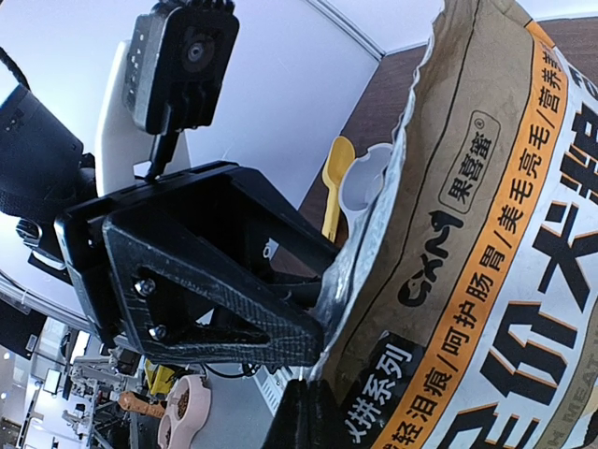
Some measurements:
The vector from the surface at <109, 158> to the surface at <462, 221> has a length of 149 mm.
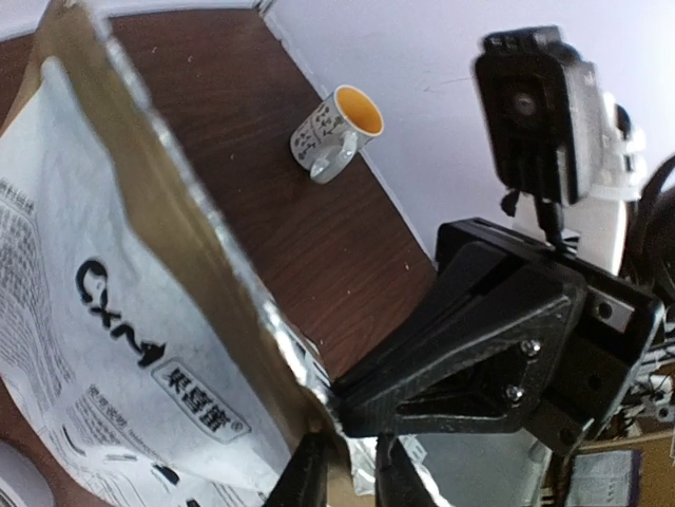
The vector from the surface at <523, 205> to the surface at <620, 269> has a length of 70 mm.
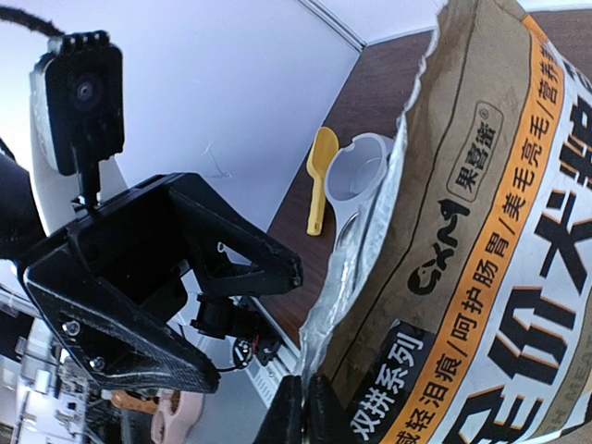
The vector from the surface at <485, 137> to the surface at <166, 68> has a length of 700 mm.
